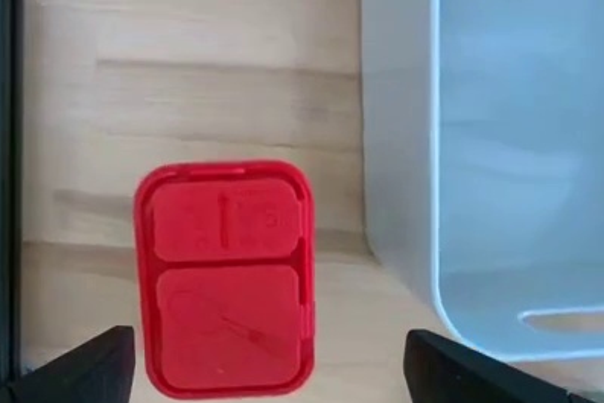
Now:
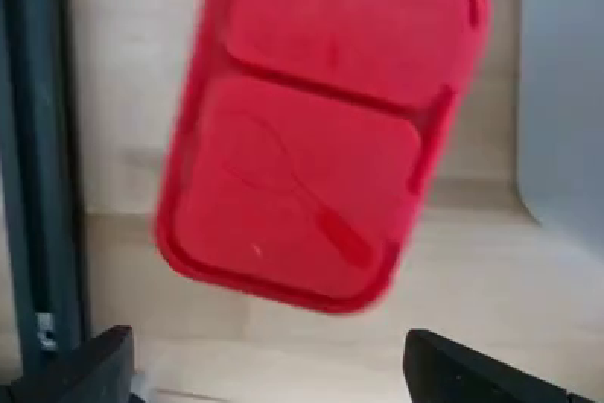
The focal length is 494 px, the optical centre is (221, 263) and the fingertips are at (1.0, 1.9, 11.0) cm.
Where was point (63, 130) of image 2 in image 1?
[6, 175]
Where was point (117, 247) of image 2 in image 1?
[48, 269]
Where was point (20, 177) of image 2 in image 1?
out of view
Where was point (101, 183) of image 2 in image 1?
[36, 214]
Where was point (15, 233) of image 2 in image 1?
out of view
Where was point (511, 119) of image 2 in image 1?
[360, 183]
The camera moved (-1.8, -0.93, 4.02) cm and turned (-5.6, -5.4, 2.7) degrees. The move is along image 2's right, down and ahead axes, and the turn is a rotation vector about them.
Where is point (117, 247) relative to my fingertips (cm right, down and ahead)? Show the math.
Same point in image 1: (48, 269)
Lens distortion: small, but the point shifts too little to triangulate reliably
Depth: about 17.9 cm
Right of the camera = (x - centre x) * depth / focal length = (117 - 221) * 17.9 / 494 = -3.8 cm
Down from the camera = (y - centre y) * depth / focal length = (247 - 263) * 17.9 / 494 = -0.6 cm
Offset = (right, down, depth) - fingertips = (-3.8, -0.6, 17.9) - (1.0, 1.9, 11.0) = (-4.8, -2.5, 6.9) cm
Would closing now pinch that exact spot? no
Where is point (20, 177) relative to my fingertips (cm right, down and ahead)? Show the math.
Same point in image 1: out of view, so can't triangulate
Depth: about 15.4 cm
Right of the camera = (x - centre x) * depth / focal length = (20 - 221) * 15.4 / 494 = -6.3 cm
Down from the camera = (y - centre y) * depth / focal length = (177 - 263) * 15.4 / 494 = -2.7 cm
Offset = (right, down, depth) - fingertips = (-6.3, -2.7, 15.4) - (1.0, 1.9, 11.0) = (-7.3, -4.6, 4.4) cm
Would closing now pinch that exact spot? no
